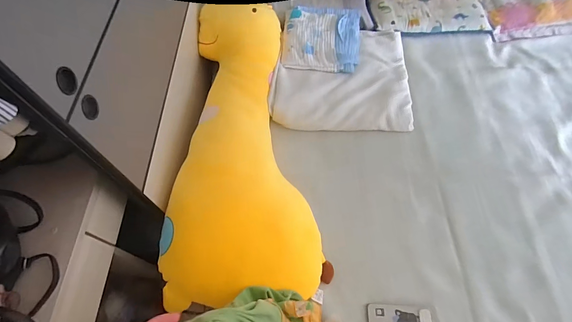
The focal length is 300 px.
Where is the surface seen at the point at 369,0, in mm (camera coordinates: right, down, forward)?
(347, -669, 1273)

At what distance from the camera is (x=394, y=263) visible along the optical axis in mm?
809

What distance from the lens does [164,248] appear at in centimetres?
69.1

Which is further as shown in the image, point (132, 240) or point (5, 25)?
point (132, 240)

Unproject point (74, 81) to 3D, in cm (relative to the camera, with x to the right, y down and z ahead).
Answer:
(-32.4, -12.1, 45.4)

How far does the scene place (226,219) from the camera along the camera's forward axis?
0.70 metres

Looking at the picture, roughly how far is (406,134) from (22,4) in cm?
100.1

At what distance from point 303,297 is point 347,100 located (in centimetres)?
65.3

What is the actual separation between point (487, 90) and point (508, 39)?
311 millimetres

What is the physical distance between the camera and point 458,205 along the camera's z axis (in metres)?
0.91

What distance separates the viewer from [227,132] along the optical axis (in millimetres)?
851

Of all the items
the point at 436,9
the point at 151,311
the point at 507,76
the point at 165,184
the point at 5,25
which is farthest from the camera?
the point at 436,9

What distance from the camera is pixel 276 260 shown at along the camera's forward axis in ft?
2.24

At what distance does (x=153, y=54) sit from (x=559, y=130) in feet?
4.29

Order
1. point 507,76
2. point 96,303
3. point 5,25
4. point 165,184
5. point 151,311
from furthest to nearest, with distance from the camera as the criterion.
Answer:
1. point 507,76
2. point 151,311
3. point 165,184
4. point 96,303
5. point 5,25

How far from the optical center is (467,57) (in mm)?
1198

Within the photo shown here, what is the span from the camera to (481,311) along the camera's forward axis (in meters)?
0.76

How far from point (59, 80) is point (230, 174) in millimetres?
424

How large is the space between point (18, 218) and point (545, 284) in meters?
1.23

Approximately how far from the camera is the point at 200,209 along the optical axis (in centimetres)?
71.7

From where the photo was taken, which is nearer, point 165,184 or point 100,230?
point 100,230

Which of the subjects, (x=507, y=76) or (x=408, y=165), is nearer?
(x=408, y=165)

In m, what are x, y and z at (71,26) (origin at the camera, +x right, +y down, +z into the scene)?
(-0.376, -0.235, 0.524)
